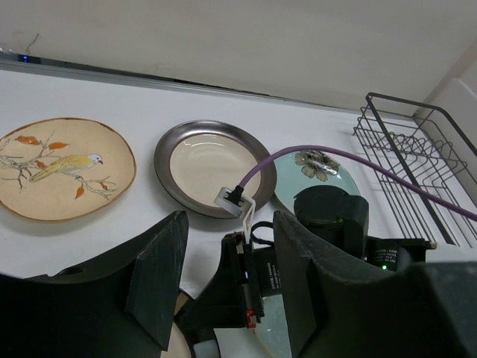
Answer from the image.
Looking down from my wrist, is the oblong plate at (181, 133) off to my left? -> Yep
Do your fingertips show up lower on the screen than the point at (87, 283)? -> Nope
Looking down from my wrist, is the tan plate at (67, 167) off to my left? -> Yep
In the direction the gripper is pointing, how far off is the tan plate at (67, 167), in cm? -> Approx. 21.8 cm
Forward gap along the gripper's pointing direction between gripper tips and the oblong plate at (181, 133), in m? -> Approx. 0.337 m
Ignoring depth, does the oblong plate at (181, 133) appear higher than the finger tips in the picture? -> Yep
